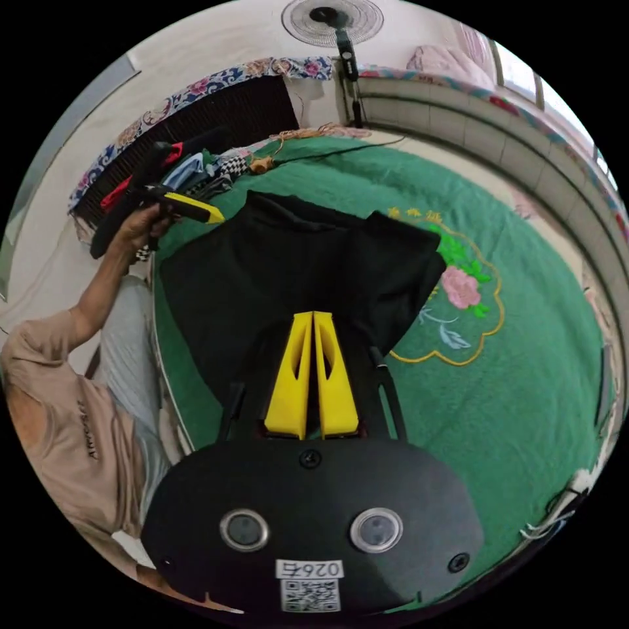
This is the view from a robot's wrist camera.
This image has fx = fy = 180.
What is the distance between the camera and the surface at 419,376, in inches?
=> 7.0
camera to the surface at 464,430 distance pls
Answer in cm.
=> 14.3
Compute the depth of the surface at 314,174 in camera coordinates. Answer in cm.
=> 38.8
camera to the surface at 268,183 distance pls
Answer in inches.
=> 16.7
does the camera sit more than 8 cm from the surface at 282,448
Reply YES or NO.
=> NO
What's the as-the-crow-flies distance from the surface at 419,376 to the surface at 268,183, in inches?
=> 22.2
